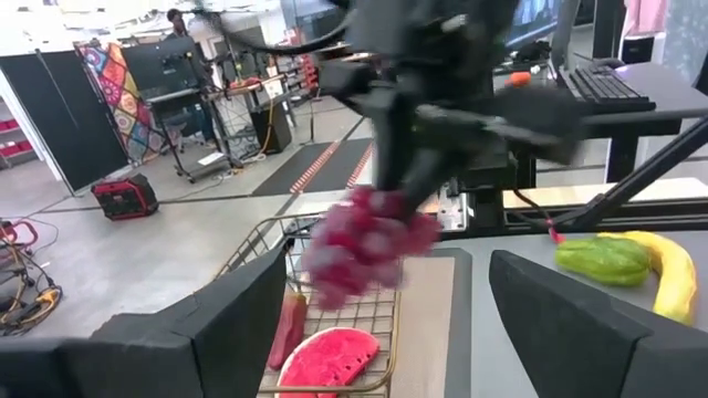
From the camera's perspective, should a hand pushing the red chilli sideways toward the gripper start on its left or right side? left
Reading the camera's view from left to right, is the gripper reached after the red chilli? yes
